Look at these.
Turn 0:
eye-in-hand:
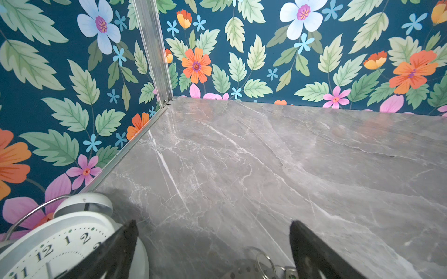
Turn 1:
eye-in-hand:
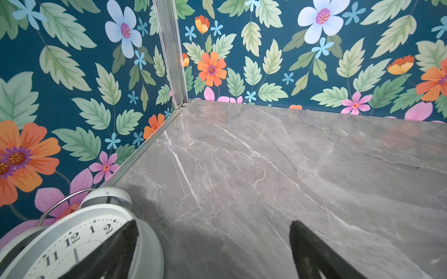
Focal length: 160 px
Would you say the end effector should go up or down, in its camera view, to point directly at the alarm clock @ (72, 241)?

Down

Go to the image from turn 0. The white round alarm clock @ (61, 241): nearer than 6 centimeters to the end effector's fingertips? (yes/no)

No

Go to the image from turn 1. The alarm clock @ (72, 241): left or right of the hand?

Left

